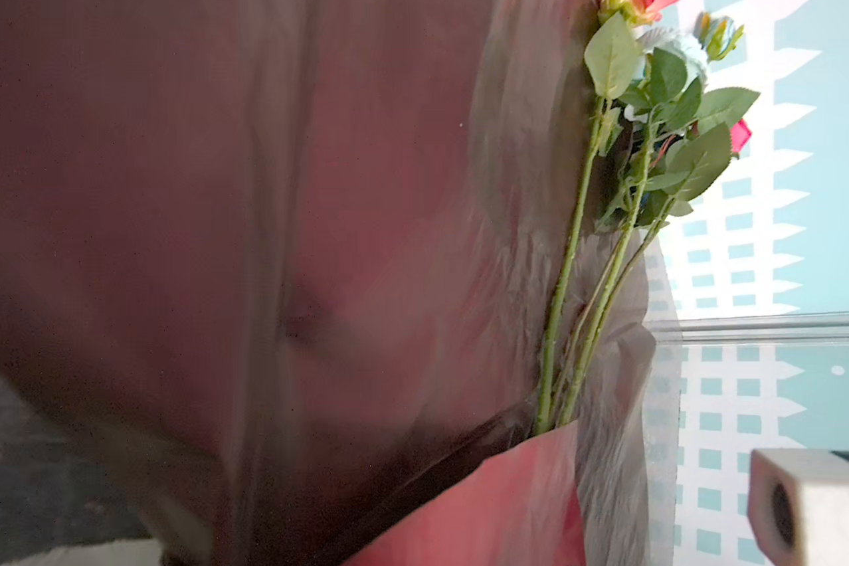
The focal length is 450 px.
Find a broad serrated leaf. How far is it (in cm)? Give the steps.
Pixel: (614, 52)
Endpoints: (596, 31), (627, 85)
Span in the image = sqrt((627 - 596)**2 + (85 - 31)**2) = 62 px
Physical span ~ 4.6 cm
Depth = focal length * physical span / span in the image = 450 * 4.6 / 62 = 33.4 cm
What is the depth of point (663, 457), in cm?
60.2
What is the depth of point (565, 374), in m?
0.290
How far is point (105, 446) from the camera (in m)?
0.090
